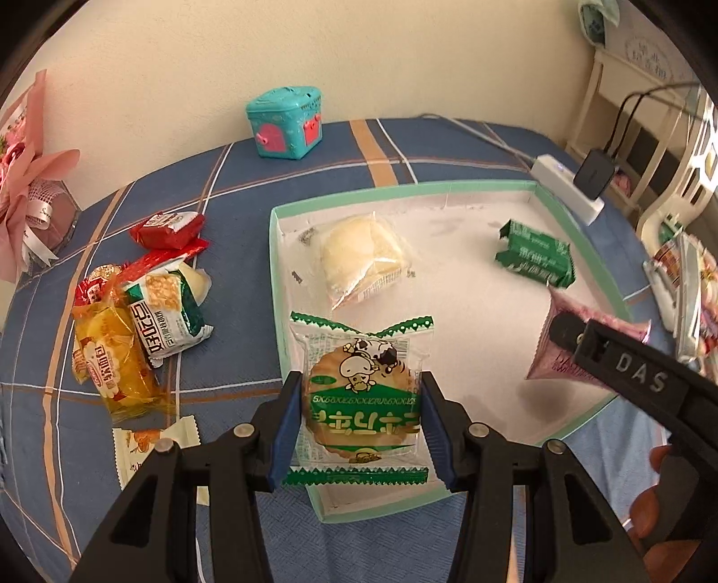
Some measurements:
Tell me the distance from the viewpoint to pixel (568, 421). The camera is 5.8 inches from pixel (568, 421).
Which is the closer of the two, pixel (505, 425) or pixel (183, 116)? That's pixel (505, 425).
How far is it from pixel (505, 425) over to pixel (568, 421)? It's about 2.2 inches.
